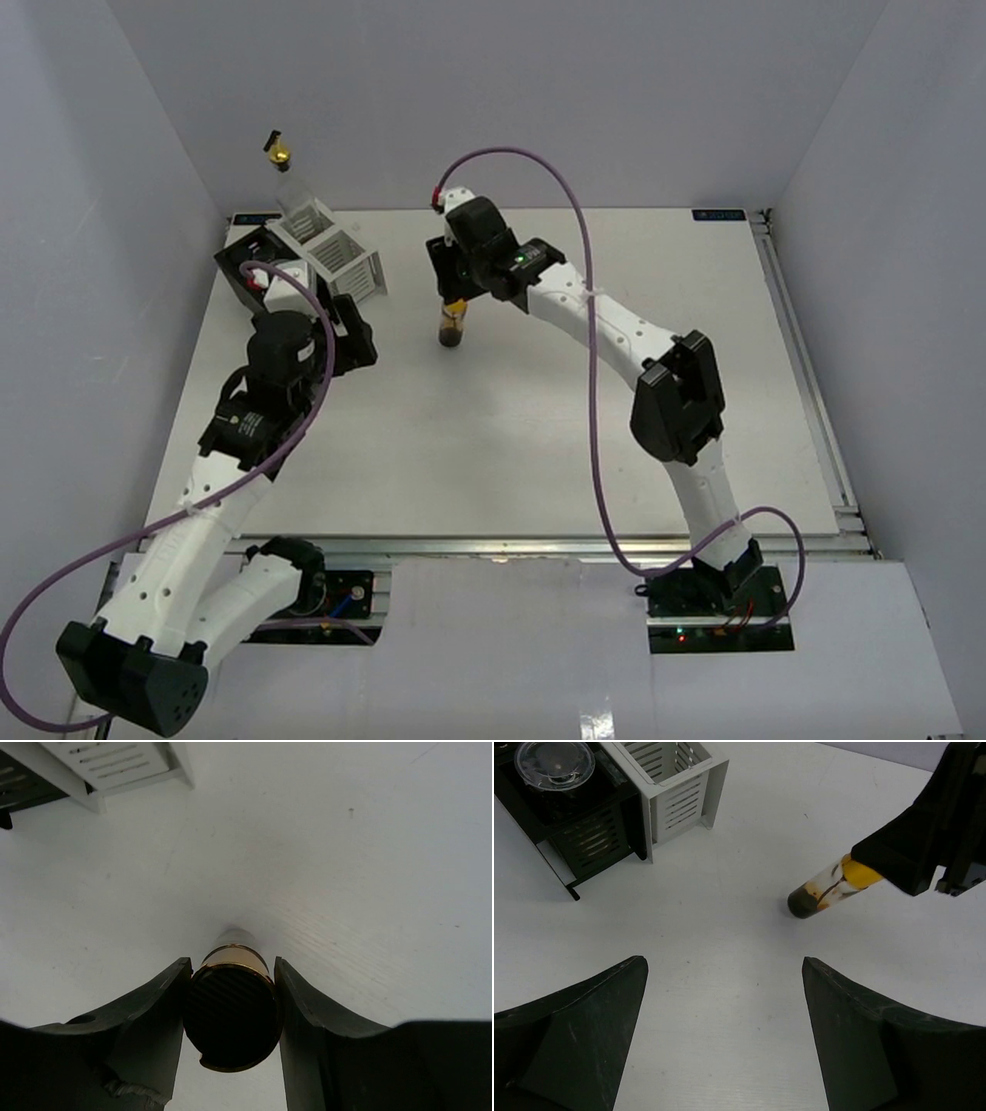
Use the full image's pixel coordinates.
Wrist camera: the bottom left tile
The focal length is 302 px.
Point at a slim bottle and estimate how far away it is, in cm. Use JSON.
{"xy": [230, 1007], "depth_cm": 11.9}
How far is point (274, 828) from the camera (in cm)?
30.5
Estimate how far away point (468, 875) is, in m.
0.288
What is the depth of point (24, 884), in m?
0.330
